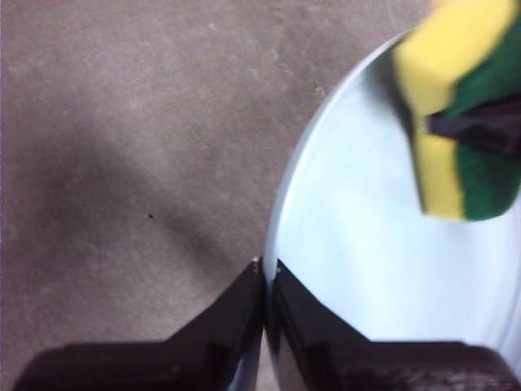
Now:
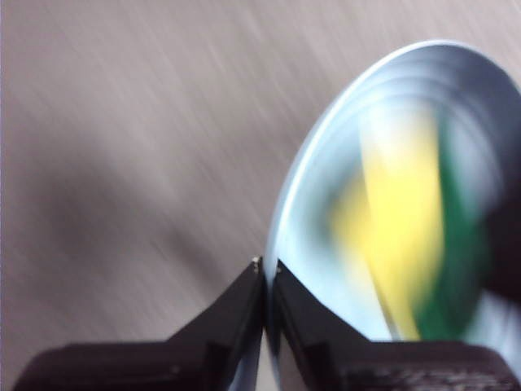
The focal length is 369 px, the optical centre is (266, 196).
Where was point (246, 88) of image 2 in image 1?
[243, 58]
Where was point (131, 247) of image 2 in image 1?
[130, 222]
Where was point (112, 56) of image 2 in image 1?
[103, 26]
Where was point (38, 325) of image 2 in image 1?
[39, 300]
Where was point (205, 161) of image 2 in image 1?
[202, 134]
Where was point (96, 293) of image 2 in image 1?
[96, 268]
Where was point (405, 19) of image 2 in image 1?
out of view
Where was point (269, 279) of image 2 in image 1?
on the gripper
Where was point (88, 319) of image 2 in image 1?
[89, 294]
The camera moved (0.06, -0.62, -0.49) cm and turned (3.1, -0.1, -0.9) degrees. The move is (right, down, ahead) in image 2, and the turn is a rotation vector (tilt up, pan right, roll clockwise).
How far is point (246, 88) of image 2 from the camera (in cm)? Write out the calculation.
Same point in image 1: (243, 58)
Lens distortion: small
Corrected for the turn = (243, 58) rotated by (-3.1, 0.1, 0.9) degrees = (246, 80)
Parallax in y = 80 - 88 = -8 px, too small to triangulate
Estimated depth: about 41.2 cm
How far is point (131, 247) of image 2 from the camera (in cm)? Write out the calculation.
Same point in image 1: (130, 222)
Lens distortion: small
Corrected for the turn = (130, 222) rotated by (-3.1, 0.1, 0.9) degrees = (129, 240)
Parallax in y = 240 - 247 = -7 px, too small to triangulate
Estimated depth: about 30.2 cm
